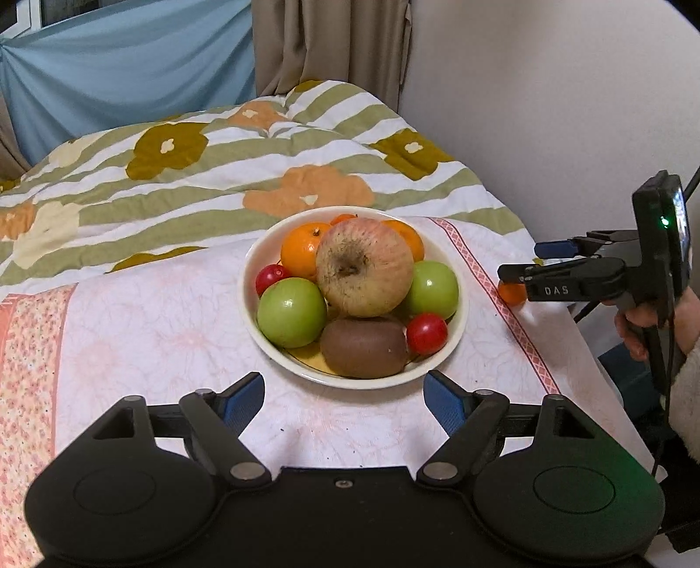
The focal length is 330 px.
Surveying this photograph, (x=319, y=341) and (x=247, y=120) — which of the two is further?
(x=247, y=120)

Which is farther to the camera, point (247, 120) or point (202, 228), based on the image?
point (247, 120)

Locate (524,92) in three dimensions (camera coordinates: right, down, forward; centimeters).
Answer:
(52.1, -61.0, 68.8)

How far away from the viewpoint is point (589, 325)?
28.48 inches

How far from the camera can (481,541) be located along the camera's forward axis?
40 mm

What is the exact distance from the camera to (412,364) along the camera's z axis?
24.9cm

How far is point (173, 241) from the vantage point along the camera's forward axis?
0.58 m

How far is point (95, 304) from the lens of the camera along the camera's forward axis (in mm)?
270

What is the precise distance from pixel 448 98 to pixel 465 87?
0.343 ft

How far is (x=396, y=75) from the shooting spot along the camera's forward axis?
114.2 cm

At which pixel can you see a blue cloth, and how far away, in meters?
[131, 66], 0.836 meters

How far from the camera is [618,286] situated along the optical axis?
0.566 ft

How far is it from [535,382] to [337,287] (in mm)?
206

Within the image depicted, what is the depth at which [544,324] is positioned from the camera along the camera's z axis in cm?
29.6

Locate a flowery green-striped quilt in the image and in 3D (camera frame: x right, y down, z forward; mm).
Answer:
[219,175], at (-297, -305, 694)

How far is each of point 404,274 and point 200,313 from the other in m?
0.18

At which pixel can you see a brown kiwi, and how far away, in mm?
(363,348), 228 mm

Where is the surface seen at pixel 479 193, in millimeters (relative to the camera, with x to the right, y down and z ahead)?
(309, -252, 673)

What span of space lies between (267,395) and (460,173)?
2.308ft

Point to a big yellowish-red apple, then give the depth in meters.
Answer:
(363,267), 0.217 meters

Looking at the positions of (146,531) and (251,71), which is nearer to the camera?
(146,531)
